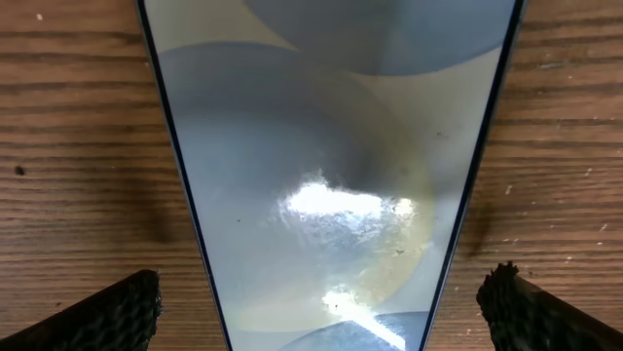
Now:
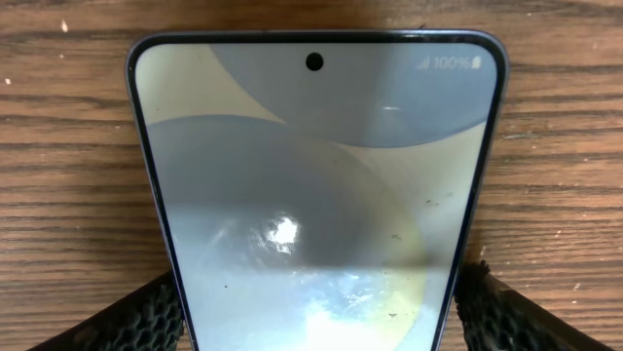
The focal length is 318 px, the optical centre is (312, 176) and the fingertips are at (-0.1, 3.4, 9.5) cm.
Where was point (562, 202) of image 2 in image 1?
[595, 137]
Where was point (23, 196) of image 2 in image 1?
[61, 136]
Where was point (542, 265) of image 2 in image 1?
[569, 205]
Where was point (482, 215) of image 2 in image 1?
[509, 153]
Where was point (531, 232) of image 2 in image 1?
[559, 170]
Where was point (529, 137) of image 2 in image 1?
[565, 67]
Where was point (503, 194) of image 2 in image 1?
[533, 130]
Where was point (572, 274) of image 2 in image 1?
[600, 214]
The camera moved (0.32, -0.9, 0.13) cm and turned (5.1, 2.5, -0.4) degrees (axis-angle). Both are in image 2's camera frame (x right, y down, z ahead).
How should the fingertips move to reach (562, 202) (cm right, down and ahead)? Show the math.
In image 1: (595, 137)
Lens distortion: small
Without the rotation = (595, 137) rotated by (-5.1, -2.5, 0.4) degrees = (570, 168)
Shift in y = 168 - 202 = -34 px
Pixels from centre = 168 - 176 = -8 px
Depth = (focal length * move down - pixels from centre * move ahead) / shift = (318 * (-0.9) - (-8) * 0.13) / (-34) = (-286.2 - (-1.04)) / (-34) = -285.16 / (-34) = 8.4 cm
Right of the camera = (x - centre x) * depth / focal length = (562 - 312) * 8.4 / 318 = 6.6 cm
Down from the camera = (y - centre y) * depth / focal length = (202 - 176) * 8.4 / 318 = 0.7 cm
From the fingertips = (right, down, depth) - fingertips = (6.6, 0.7, 8.4) - (-0.1, 3.4, 9.5) = (6.7, -2.7, -1.1) cm
Between the fingers? no
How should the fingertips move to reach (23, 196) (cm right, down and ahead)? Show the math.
In image 1: (61, 136)
Lens distortion: small
Without the rotation = (61, 136) rotated by (-5.1, -2.5, 0.4) degrees = (40, 162)
Shift in y = 162 - 196 = -34 px
Pixels from centre = 162 - 176 = -14 px
Depth = (focal length * move down - pixels from centre * move ahead) / shift = (318 * (-0.9) - (-14) * 0.13) / (-34) = (-286.2 - (-1.82)) / (-34) = -284.38 / (-34) = 8.4 cm
Right of the camera = (x - centre x) * depth / focal length = (23 - 312) * 8.4 / 318 = -7.6 cm
Down from the camera = (y - centre y) * depth / focal length = (196 - 176) * 8.4 / 318 = 0.5 cm
From the fingertips = (right, down, depth) - fingertips = (-7.6, 0.5, 8.4) - (-0.1, 3.4, 9.5) = (-7.5, -2.9, -1.1) cm
Between the fingers? no
